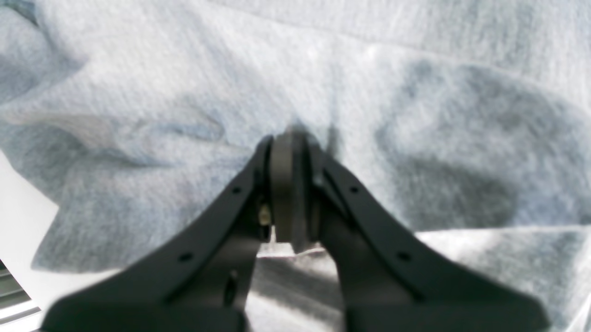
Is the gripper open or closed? Closed, or nearly so
Which sits further from the lens, the spot at (x=324, y=69) or the spot at pixel (x=177, y=269)? The spot at (x=324, y=69)
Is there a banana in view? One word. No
Which one is farther, camera-wise: the spot at pixel (x=205, y=237) or the spot at pixel (x=455, y=51)? The spot at pixel (x=455, y=51)
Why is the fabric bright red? The fabric isn't red; it's grey.
Report the depth value at the spot at pixel (x=330, y=180). A rough figure will do. About 9 centimeters
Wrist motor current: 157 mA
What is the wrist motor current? The wrist motor current is 157 mA.
